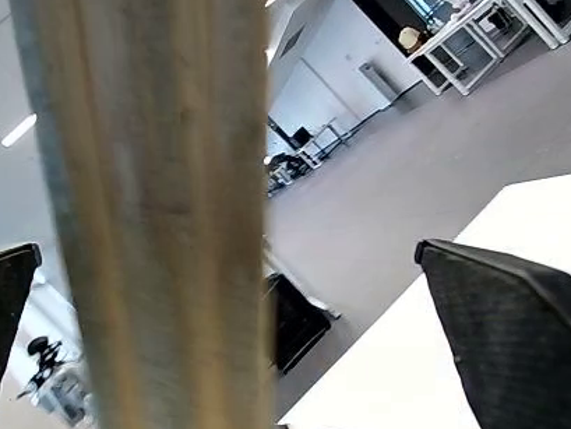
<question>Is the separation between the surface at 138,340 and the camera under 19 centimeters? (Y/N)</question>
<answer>Y</answer>
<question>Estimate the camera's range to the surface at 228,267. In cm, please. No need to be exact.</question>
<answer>8 centimeters</answer>
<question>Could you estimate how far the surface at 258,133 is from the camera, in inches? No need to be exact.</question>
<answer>3 inches</answer>
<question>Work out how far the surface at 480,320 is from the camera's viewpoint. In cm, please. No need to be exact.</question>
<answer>8 centimeters</answer>
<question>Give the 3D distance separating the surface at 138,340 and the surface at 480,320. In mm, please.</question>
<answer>61 millimeters</answer>
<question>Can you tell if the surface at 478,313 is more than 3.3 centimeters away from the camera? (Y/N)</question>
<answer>Y</answer>
